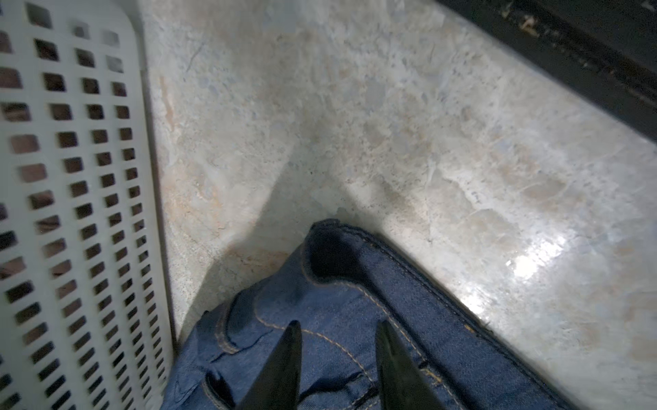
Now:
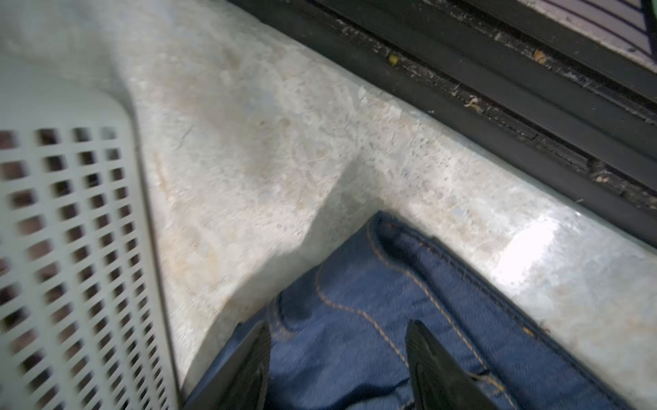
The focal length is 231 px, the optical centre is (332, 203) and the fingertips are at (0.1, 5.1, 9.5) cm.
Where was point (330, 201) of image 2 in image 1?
[350, 134]
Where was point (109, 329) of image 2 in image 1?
[106, 275]
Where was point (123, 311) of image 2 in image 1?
[122, 260]
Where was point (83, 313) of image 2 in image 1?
[79, 252]
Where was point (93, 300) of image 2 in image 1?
[90, 241]
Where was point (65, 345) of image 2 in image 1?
[59, 282]
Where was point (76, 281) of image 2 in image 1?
[72, 215]
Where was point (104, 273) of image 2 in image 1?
[103, 215]
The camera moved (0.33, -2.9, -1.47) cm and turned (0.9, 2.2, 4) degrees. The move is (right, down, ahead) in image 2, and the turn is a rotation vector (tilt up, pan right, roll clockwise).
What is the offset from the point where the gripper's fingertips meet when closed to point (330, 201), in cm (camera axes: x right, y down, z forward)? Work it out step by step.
Match in image 1: (350, 134)
Lens distortion: small
Without the rotation = (350, 134) rotated by (-0.9, -2.2, -4) degrees = (336, 137)
Disparity in y = 137 − 201 = -64 px
Pixels from centre = 137 − 203 = -66 px
Depth = (focal length × move down − pixels from centre × move ahead) ÷ disparity = (231 × (-2.9) − (-66) × (-1.47)) ÷ (-64) = (-669.9 − 97.02) ÷ (-64) = -766.92 ÷ (-64) = 12.0 cm
Right of the camera = (x − centre x) × depth ÷ focal length = (330 − 332) × 12.0 ÷ 231 = -0.1 cm
Down from the camera = (y − centre y) × depth ÷ focal length = (201 − 203) × 12.0 ÷ 231 = -0.1 cm
Offset = (right, down, depth) − fingertips = (-0.1, -0.1, 12.0) − (0.1, 5.1, 9.5) = (-0.2, -5.2, 2.5) cm
Is that point where the fingertips would close? no
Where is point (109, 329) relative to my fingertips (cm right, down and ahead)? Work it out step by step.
Match in image 1: (106, 275)
Lens distortion: small, but non-square pixels can throw off triangulation
Depth ≈ 13.1 cm
Right of the camera ≈ -12.7 cm
Down from the camera ≈ 6.7 cm
Offset = (right, down, depth) − fingertips = (-12.7, 6.7, 13.1) − (0.1, 5.1, 9.5) = (-12.8, 1.6, 3.6) cm
Is that point where the fingertips would close? no
